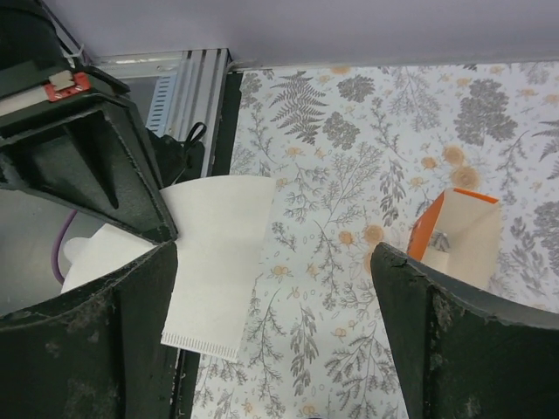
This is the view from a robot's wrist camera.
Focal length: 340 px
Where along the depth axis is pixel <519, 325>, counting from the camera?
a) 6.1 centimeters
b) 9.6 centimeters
a
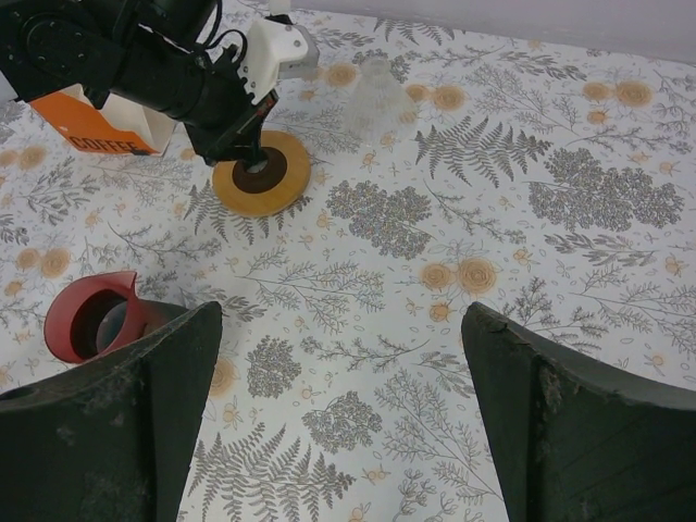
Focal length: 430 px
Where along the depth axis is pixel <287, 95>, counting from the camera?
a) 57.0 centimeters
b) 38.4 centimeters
a
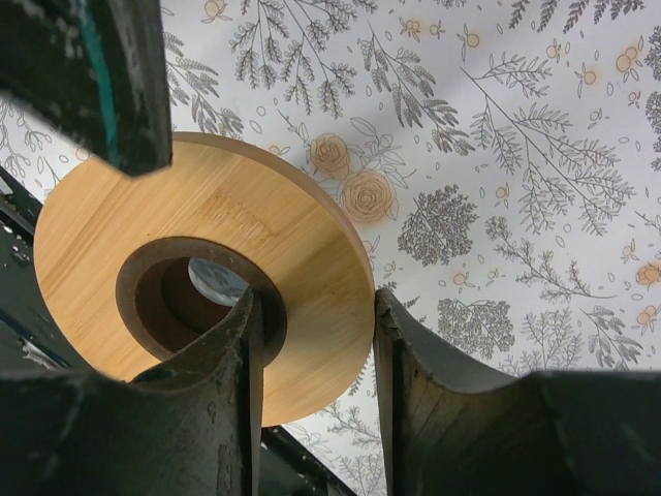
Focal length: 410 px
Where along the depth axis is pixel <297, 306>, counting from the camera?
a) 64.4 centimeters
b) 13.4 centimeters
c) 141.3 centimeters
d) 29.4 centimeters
b
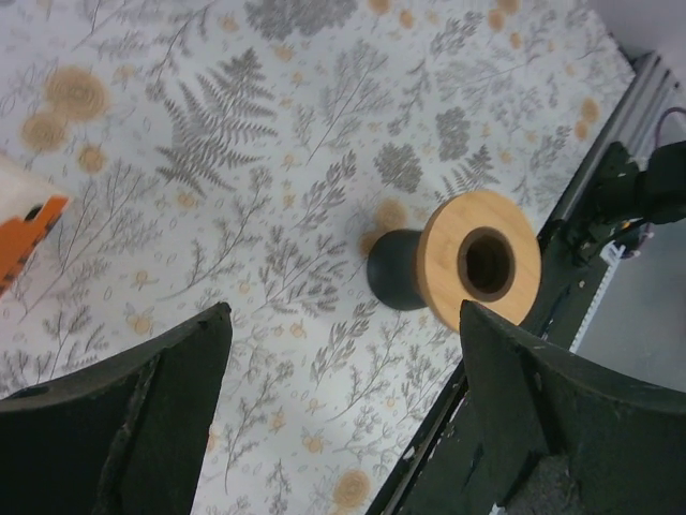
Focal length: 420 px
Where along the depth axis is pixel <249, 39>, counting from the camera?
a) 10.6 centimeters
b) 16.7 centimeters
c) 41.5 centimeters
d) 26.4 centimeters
c
